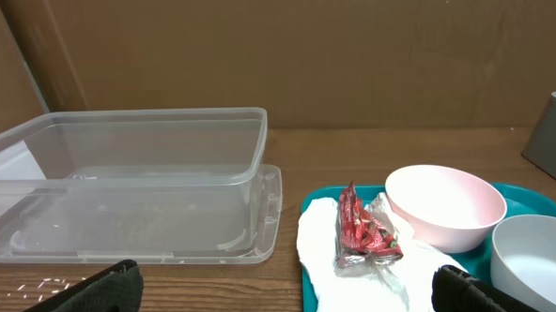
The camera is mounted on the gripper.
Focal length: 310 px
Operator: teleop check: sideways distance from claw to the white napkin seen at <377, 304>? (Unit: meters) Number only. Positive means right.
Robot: +0.074
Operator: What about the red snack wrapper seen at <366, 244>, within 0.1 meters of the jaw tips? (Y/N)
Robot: N
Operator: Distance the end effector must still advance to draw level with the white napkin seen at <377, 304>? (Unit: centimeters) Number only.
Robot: 10.8
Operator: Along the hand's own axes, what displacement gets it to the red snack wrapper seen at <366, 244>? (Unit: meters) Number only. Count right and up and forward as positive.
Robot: +0.076, -0.125, +0.166
